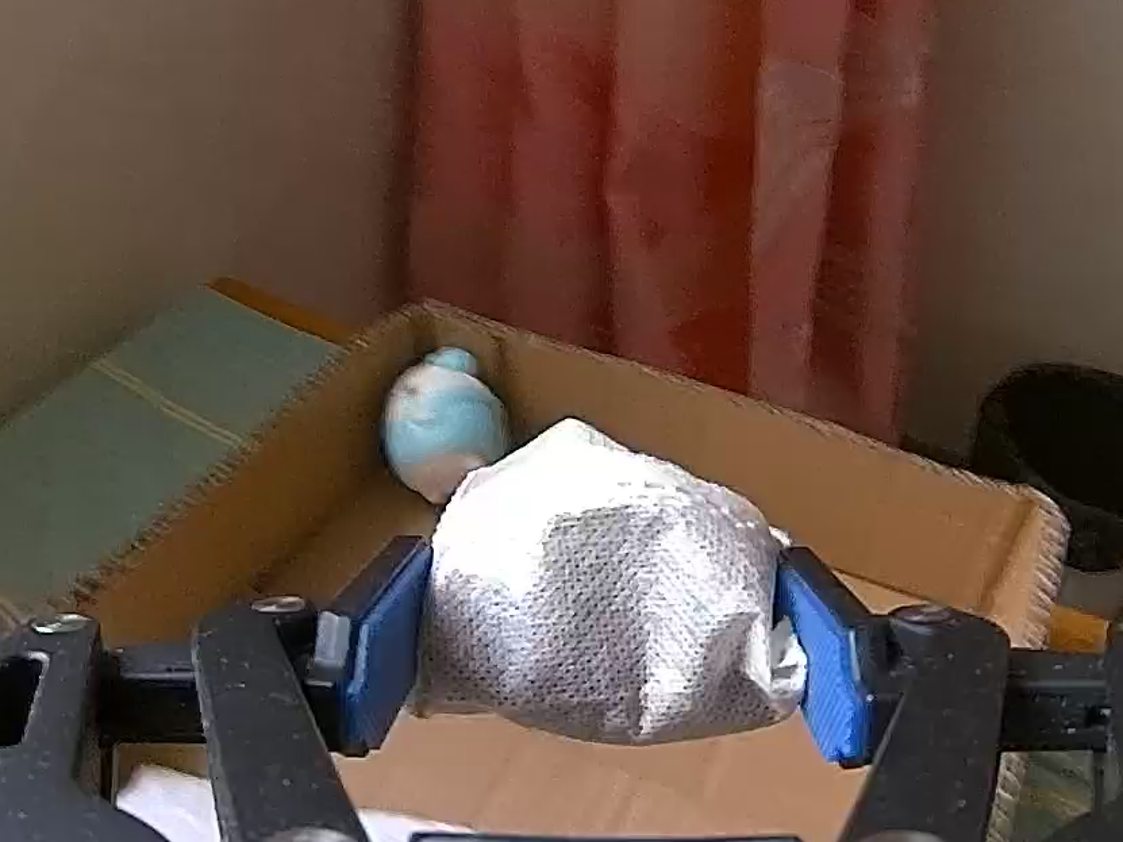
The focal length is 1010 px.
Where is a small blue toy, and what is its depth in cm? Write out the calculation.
Position in the image: (447, 426)
Opposite edges: (389, 464), (488, 387)
Span in the image = √((488 − 389)² + (464 − 387)²) = 125 px
Actual span ≈ 4.7 cm
Distance = focal length × actual span ÷ span in the image = 1010 × 4.7 ÷ 125 = 38.0 cm
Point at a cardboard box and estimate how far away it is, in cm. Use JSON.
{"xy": [304, 504], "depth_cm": 35.6}
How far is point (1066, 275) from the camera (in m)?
1.000
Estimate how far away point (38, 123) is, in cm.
41.5
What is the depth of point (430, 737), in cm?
29.7
